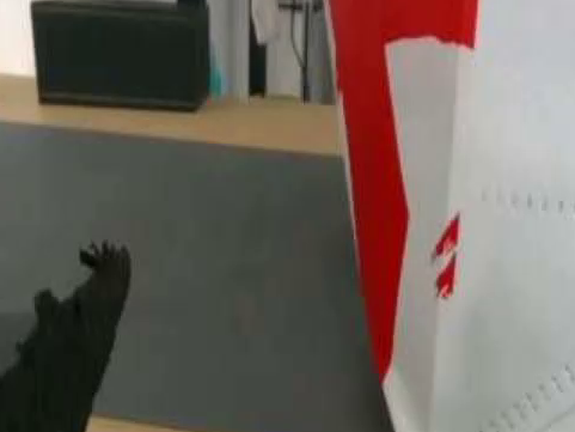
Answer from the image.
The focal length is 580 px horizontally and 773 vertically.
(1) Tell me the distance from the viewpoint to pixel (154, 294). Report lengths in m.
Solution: around 0.338 m
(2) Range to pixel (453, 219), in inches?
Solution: around 7.5 in
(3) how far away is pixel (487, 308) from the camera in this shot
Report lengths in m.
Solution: around 0.190 m
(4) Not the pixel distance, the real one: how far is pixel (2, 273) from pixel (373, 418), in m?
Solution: around 0.251 m
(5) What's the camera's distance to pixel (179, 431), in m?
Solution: around 0.240 m
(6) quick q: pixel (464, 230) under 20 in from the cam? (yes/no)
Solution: yes
